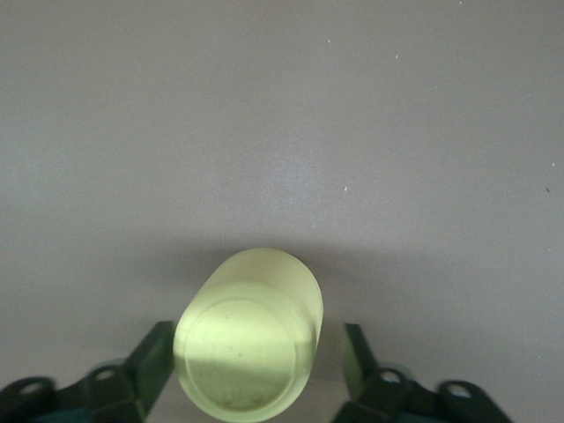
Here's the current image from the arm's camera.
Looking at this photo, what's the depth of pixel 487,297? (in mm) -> Depth: 209 mm.
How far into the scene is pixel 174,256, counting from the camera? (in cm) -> Pixel 174,256 sits about 21.6 cm away.
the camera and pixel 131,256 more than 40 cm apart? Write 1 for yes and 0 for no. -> 0
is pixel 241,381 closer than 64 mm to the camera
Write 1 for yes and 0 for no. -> 0
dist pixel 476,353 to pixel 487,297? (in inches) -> The distance is about 1.4 in.
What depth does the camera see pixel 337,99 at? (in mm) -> Pixel 337,99 sits about 219 mm away.
